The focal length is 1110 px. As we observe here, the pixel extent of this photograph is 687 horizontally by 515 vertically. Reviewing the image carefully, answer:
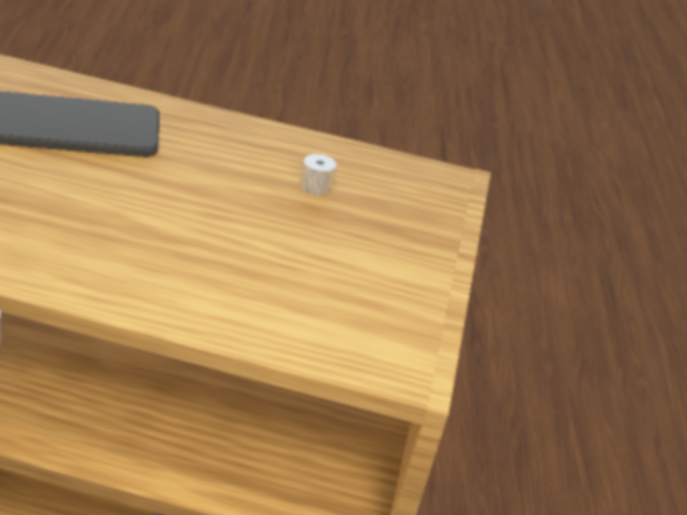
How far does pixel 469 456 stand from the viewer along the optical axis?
64.01 inches

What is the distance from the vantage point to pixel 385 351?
67.4 centimetres

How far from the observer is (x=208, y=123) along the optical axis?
0.87 metres

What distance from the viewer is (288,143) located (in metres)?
0.86

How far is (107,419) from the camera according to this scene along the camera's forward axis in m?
0.77

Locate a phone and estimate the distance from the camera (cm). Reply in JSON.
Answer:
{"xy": [60, 123], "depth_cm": 81.2}

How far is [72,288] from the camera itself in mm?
670
